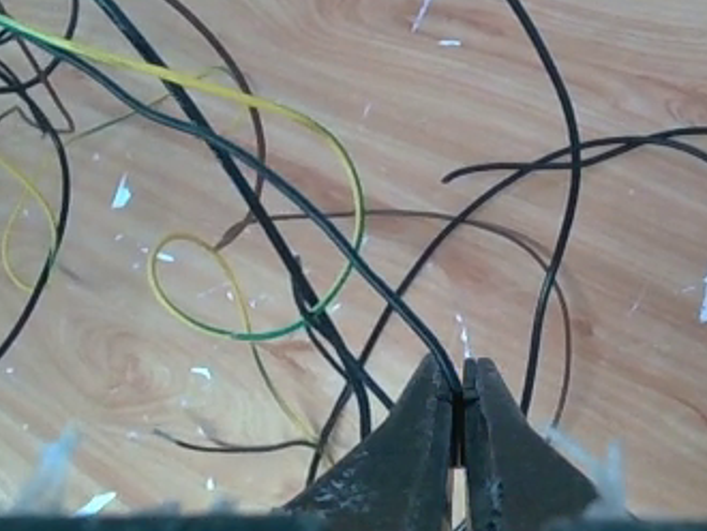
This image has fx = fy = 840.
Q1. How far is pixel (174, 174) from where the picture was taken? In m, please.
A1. Around 0.381 m.

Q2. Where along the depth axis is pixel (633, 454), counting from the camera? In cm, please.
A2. The depth is 26.9 cm.

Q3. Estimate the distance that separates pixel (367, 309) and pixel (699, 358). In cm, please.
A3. It's about 12.4 cm.

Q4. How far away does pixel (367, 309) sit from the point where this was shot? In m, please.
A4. 0.323 m from the camera.

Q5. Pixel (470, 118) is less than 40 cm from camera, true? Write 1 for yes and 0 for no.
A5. 1

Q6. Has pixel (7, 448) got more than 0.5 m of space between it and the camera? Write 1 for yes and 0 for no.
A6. 0

